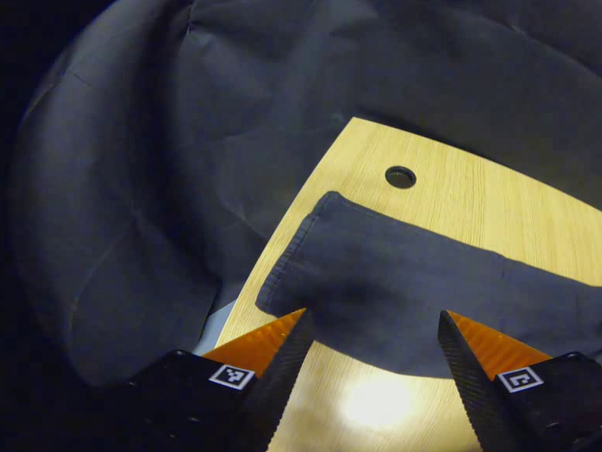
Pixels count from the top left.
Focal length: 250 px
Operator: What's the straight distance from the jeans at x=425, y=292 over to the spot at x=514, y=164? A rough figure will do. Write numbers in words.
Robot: Four hundred twenty-seven millimetres.
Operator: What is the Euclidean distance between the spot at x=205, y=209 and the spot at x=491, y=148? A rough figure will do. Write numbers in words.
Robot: Seven hundred seventy-five millimetres.
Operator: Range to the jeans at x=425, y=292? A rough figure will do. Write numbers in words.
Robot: Two hundred ninety-four millimetres.
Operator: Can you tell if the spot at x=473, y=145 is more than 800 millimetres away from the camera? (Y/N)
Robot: N.
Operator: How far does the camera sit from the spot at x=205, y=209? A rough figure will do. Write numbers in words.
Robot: Seven hundred seven millimetres.
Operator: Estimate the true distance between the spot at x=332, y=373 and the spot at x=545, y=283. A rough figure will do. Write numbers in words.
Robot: Three hundred eighty-four millimetres.
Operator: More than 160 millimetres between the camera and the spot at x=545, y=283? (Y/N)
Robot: Y.
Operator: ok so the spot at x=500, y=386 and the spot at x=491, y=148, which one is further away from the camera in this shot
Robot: The spot at x=491, y=148.
